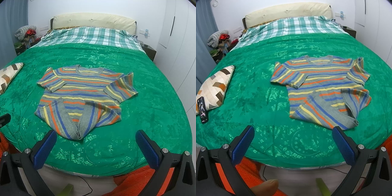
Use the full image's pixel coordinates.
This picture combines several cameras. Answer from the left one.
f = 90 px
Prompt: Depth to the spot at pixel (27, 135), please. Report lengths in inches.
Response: 10.4 in

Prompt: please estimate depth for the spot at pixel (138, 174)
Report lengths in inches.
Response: 7.8 in

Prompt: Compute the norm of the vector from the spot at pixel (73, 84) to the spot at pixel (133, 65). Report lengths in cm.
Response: 49.8 cm

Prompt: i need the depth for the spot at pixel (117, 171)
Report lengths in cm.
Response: 24.6 cm

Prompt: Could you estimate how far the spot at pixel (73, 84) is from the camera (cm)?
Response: 46.2 cm

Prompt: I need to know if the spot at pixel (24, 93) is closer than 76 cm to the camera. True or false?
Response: true

